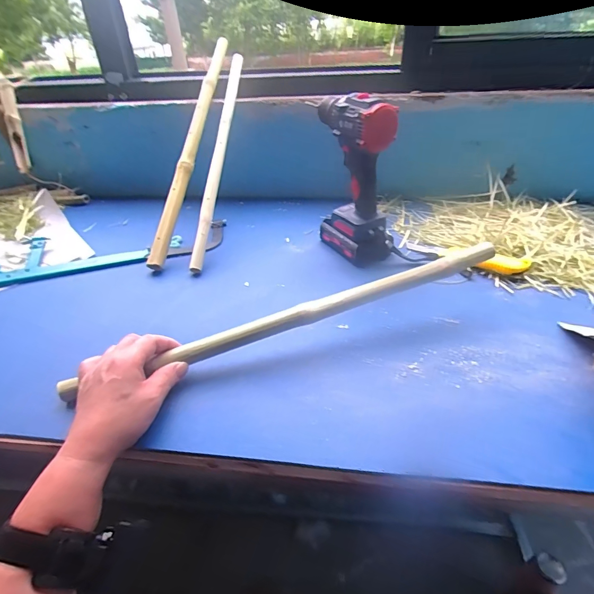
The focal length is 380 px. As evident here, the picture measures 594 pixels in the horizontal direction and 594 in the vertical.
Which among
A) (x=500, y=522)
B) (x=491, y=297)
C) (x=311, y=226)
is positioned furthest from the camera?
(x=500, y=522)

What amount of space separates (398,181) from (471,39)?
11.08 inches

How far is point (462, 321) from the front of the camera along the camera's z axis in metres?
0.474

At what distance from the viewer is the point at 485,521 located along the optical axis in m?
1.037

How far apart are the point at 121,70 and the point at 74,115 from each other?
13.7 centimetres

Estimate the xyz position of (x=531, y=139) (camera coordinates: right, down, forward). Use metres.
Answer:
(0.439, -0.295, 0.704)

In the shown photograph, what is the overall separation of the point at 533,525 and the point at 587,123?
104.5 cm

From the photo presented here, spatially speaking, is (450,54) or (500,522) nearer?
(450,54)

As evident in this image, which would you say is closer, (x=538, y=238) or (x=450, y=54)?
(x=538, y=238)

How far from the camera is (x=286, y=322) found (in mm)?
425

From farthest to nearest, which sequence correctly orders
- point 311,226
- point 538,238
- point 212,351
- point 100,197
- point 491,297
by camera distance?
point 100,197
point 311,226
point 538,238
point 491,297
point 212,351

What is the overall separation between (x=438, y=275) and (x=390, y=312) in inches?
3.15

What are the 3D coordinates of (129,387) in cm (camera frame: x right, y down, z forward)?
(-15.5, 8.4, 34.8)

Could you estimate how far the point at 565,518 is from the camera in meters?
1.058

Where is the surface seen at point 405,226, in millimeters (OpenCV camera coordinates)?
(197, -128, 684)

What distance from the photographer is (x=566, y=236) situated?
60.0 cm

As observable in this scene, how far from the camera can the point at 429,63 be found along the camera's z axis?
0.719 m

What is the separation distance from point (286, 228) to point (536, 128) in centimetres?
49.7

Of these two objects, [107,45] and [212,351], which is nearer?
[212,351]

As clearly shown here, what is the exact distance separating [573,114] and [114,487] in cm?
138.2

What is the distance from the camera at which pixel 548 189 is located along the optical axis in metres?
0.747

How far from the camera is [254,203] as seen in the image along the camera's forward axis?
0.805 meters

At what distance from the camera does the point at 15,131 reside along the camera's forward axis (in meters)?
0.787
